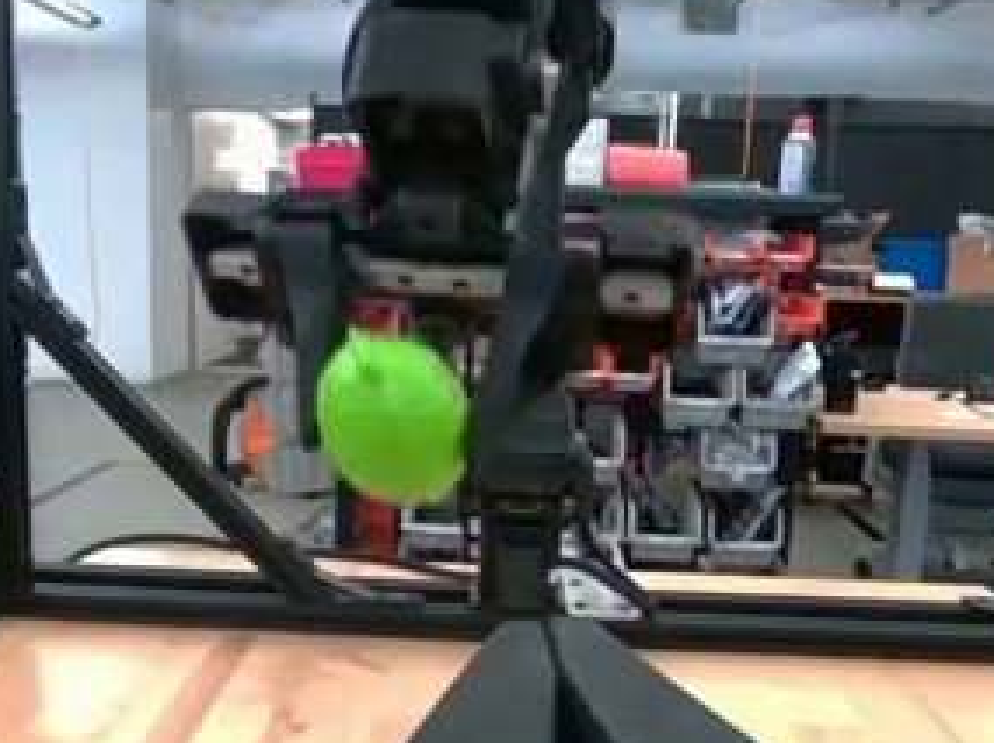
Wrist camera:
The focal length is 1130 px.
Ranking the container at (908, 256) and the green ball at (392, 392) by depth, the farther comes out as the container.
